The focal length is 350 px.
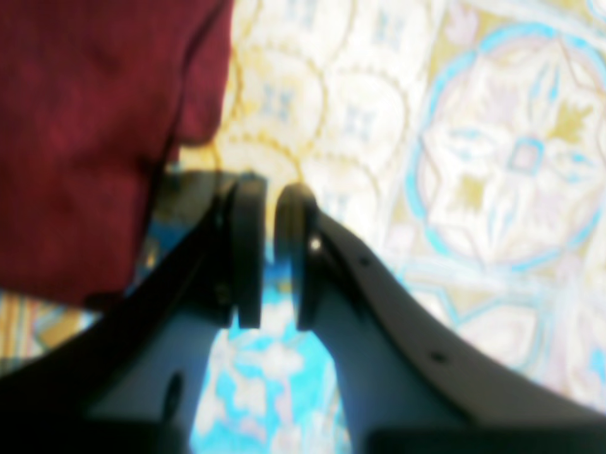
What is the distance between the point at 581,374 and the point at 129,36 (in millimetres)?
223

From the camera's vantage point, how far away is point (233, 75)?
4.23 inches

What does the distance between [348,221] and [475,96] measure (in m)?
0.061

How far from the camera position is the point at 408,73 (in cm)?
11.9

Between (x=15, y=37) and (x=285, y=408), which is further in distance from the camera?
(x=285, y=408)

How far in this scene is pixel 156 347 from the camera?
58 millimetres

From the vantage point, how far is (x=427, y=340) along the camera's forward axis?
6.2cm

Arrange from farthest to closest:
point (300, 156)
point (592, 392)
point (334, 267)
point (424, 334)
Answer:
point (592, 392) → point (300, 156) → point (334, 267) → point (424, 334)

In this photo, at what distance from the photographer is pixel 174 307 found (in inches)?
2.59

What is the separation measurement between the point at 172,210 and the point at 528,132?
13.0cm

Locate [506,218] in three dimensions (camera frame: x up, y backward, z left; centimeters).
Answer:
(0.3, -13.9, -7.7)

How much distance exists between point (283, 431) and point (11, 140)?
0.143 metres

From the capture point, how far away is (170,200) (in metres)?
0.112

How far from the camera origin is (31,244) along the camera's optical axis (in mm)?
103

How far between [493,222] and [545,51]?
0.201 ft

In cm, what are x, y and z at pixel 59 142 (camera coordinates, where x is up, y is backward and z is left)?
(2.6, -9.9, 7.5)

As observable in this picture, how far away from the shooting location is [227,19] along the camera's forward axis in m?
0.104

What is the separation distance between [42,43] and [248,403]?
141mm

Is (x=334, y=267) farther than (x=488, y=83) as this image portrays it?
No

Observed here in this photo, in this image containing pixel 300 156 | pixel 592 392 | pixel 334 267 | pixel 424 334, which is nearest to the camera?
pixel 424 334

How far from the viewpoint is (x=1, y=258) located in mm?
103

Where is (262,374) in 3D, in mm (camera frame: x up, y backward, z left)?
(-57, -133, 16)

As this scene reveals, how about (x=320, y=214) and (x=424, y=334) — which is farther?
(x=320, y=214)
